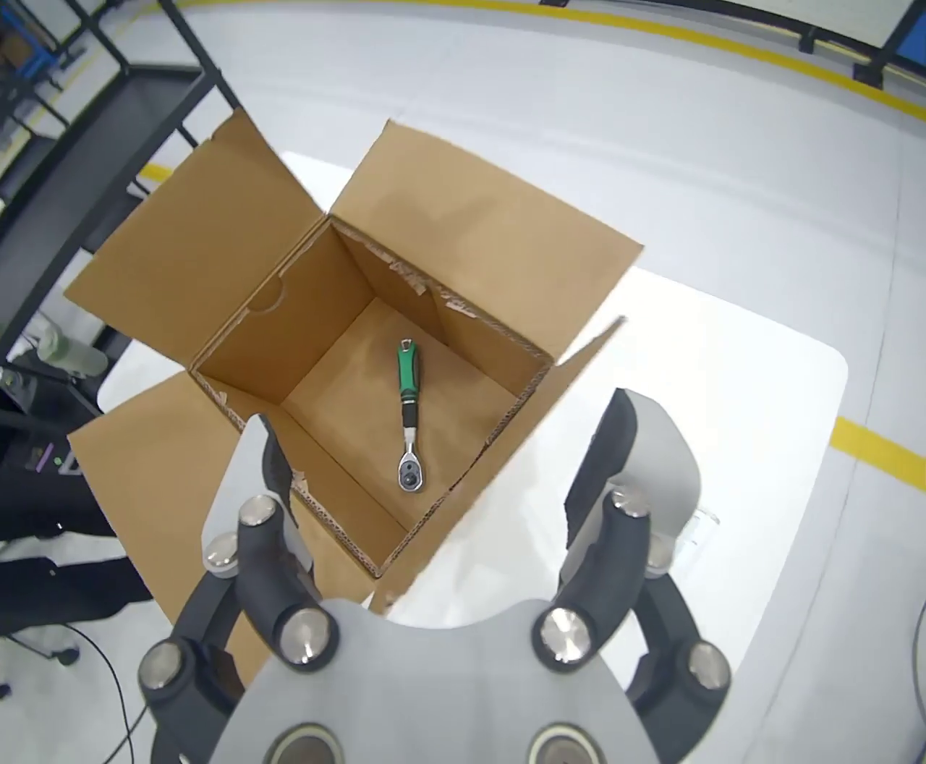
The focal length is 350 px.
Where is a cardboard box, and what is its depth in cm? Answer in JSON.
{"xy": [284, 306], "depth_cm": 41.9}
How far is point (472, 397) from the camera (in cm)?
46.0
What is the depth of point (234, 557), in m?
0.076
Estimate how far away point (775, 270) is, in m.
1.099
